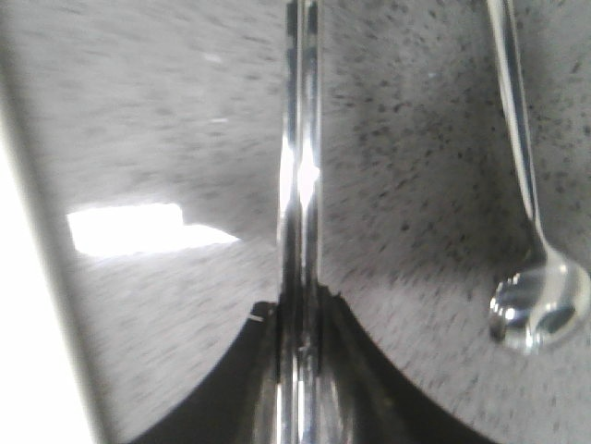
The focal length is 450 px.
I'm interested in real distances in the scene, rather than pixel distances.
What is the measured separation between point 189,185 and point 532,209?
120 millimetres

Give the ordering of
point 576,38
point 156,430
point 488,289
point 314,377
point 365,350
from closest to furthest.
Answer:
1. point 156,430
2. point 365,350
3. point 314,377
4. point 576,38
5. point 488,289

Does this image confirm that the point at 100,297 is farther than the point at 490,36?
Yes

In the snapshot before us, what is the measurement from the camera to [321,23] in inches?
5.72

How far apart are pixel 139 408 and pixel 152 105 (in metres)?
0.119

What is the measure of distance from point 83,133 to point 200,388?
11.3 centimetres

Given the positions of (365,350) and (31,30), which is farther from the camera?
(31,30)

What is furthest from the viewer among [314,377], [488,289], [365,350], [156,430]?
[488,289]

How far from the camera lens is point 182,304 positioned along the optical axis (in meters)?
0.172

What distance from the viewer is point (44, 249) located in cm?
16.5

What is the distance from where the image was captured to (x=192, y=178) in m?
0.160

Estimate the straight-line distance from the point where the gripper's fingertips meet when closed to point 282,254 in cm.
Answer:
4.9

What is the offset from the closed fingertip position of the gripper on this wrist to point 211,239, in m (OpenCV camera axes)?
(-0.033, -0.022, 0.049)

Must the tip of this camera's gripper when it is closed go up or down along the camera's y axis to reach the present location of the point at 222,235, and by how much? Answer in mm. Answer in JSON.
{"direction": "up", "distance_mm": 23}

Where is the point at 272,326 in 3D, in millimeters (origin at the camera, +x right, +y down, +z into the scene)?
(-4, 25, 98)

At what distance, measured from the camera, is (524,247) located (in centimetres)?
16.3

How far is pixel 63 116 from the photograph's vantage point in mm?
155

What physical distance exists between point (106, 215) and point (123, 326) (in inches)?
1.73

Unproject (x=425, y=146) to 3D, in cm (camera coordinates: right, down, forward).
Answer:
(4.5, -2.2, 15.5)

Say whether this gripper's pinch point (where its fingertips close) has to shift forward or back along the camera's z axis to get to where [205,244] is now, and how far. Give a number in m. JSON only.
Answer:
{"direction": "forward", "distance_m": 0.049}

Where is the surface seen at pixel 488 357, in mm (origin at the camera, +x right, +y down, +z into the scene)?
(75, 56, 175)

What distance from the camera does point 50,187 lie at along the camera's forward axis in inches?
6.35

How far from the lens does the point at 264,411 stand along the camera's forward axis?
80mm

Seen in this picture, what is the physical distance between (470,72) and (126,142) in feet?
0.384

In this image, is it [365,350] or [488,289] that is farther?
[488,289]

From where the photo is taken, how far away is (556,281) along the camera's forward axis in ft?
0.545

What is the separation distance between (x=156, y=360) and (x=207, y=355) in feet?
0.065
